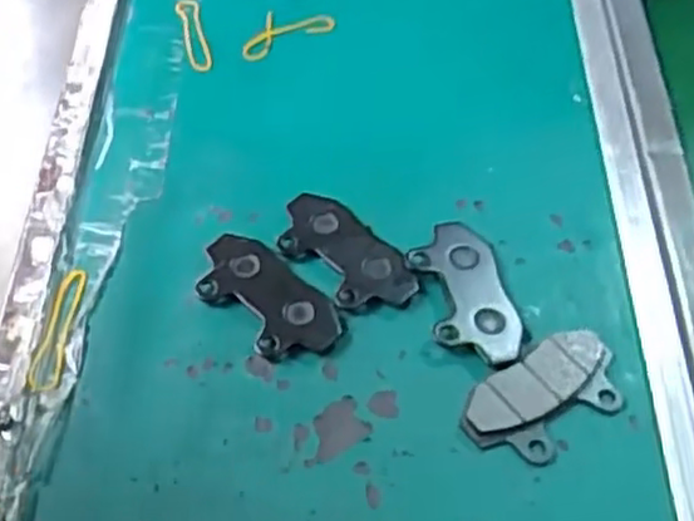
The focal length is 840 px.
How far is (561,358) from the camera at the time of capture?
14.41 inches

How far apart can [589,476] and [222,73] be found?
0.925 feet

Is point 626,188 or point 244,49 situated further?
point 244,49

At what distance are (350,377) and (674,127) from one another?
0.23m

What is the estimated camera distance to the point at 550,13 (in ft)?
1.76

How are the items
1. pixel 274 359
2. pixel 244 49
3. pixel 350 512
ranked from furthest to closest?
pixel 244 49 > pixel 274 359 > pixel 350 512

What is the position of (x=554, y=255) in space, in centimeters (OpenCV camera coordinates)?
(9.6, -0.2, 40.3)

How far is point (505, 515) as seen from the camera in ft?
1.07

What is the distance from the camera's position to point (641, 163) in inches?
17.07

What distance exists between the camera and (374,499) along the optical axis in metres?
0.33

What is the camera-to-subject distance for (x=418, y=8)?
22.74 inches

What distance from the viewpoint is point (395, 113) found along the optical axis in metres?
0.51

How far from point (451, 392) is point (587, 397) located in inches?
2.23

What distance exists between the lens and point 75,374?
34.5 centimetres

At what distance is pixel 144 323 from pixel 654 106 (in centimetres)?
29.7

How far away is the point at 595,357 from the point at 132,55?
28.8cm

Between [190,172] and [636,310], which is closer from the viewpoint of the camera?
[636,310]

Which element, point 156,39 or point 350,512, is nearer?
point 350,512

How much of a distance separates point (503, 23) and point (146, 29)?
9.21 inches

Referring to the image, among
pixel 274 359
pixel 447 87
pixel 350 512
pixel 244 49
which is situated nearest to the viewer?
pixel 350 512

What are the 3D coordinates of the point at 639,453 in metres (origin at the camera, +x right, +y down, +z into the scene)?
(0.118, 0.079, 0.350)

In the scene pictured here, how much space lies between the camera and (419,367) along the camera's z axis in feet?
1.20

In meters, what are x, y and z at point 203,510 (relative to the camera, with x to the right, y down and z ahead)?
(-0.055, 0.097, 0.318)
